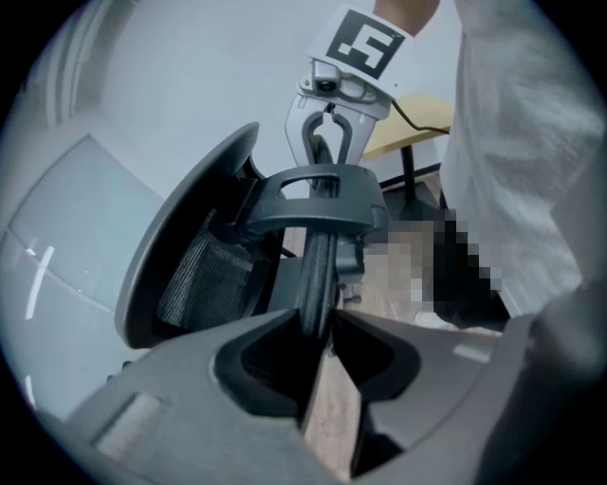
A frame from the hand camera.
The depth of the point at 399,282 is 86.8cm.
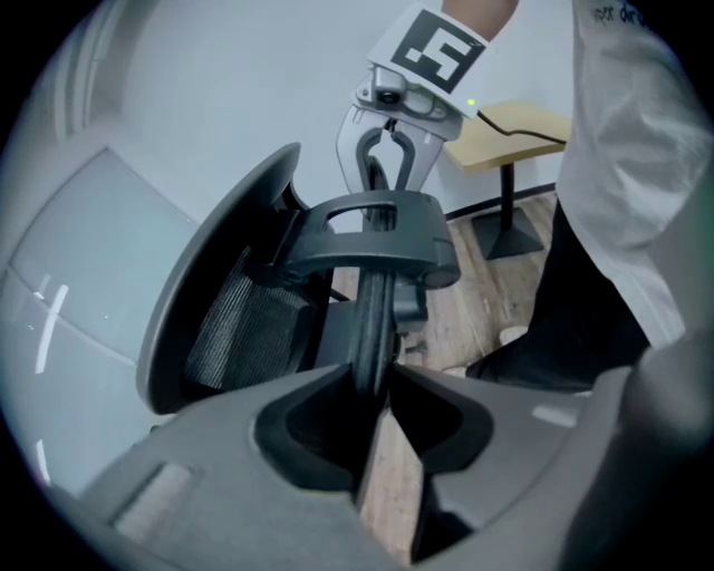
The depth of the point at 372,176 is 16.5cm.
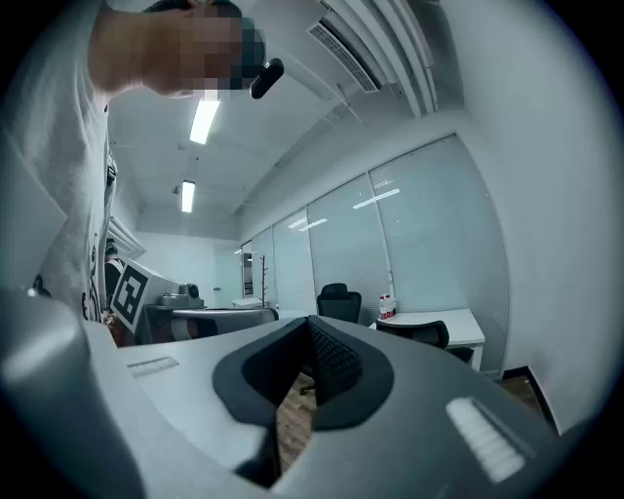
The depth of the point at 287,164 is 276.9cm.
